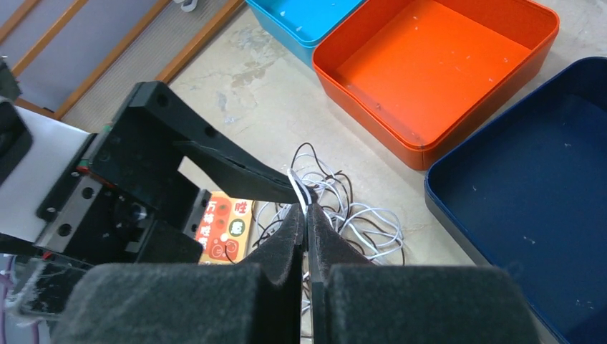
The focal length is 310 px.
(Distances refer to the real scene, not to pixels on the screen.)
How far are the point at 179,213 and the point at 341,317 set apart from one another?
20.4 centimetres

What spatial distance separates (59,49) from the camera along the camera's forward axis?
55.2 cm

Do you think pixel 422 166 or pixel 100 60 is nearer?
pixel 422 166

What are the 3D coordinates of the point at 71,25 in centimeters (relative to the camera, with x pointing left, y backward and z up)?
(41.7, -53.9, 26.6)

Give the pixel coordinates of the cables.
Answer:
(361,218)

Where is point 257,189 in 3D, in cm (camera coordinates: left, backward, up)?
(3.5, -21.2, -0.8)

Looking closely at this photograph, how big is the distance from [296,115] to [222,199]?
146mm

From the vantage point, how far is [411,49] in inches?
15.16

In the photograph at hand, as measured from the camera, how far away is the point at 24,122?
0.137m

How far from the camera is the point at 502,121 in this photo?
278 millimetres

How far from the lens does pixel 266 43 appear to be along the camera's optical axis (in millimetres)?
480

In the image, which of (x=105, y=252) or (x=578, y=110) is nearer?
(x=105, y=252)

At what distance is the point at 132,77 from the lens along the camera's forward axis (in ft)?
1.851

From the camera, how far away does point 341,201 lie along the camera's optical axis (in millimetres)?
351

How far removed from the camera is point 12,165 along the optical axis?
0.135 meters

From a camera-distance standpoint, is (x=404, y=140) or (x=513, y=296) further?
(x=404, y=140)

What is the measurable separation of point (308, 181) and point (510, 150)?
0.215m

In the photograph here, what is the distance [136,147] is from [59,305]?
3.26 inches
